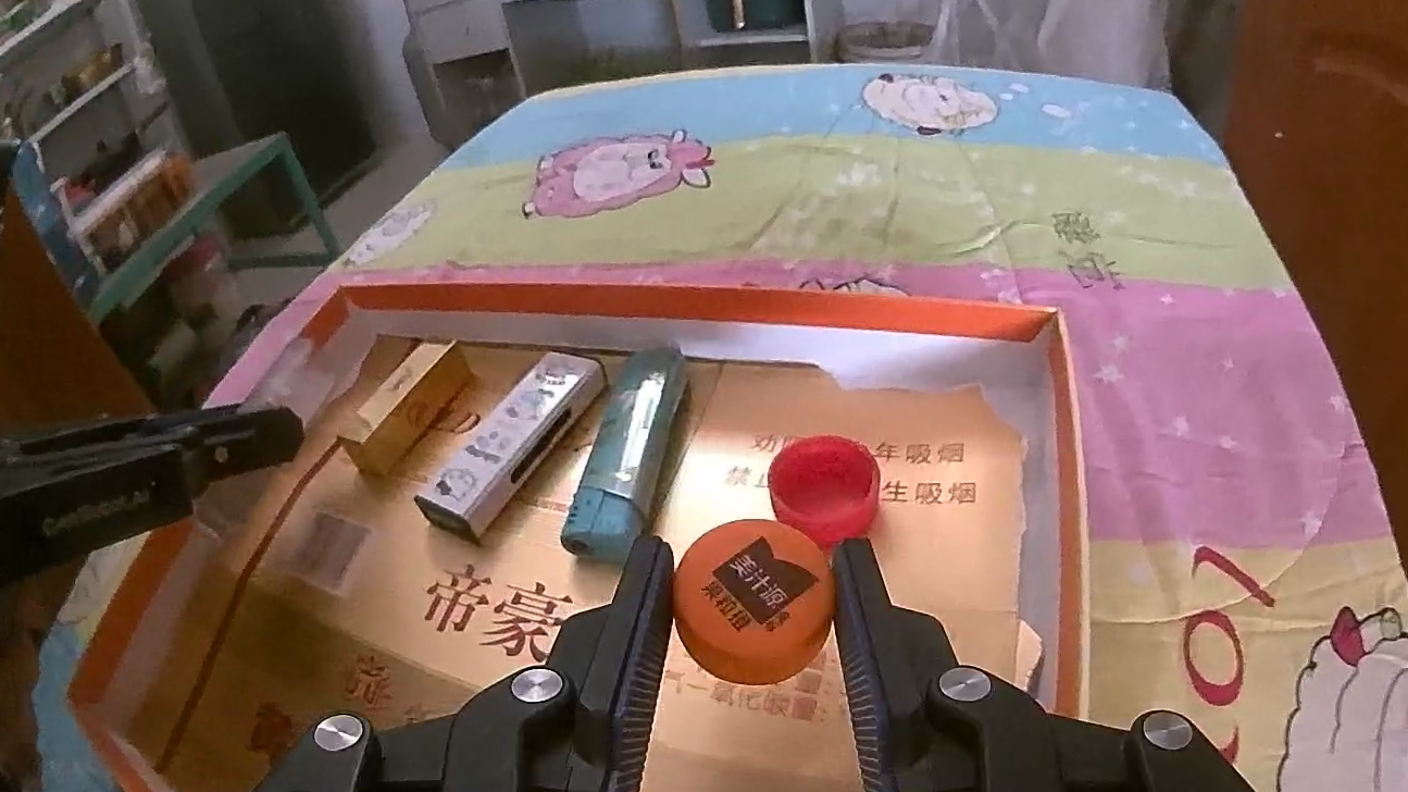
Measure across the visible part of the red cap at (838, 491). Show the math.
Physical span ≈ 3.0 cm
Endpoints: (769, 491), (879, 491)
Span in pixels = 879 - 769 = 110 px
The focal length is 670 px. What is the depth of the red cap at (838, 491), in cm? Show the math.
Depth = focal length · physical span / span in pixels = 670 · 3.0 / 110 = 18.3 cm
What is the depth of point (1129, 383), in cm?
21.0
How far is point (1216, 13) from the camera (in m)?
0.980
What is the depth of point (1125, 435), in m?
0.195
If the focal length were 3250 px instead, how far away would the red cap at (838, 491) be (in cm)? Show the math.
Depth = focal length · physical span / span in pixels = 3250 · 3.0 / 110 = 88.6 cm
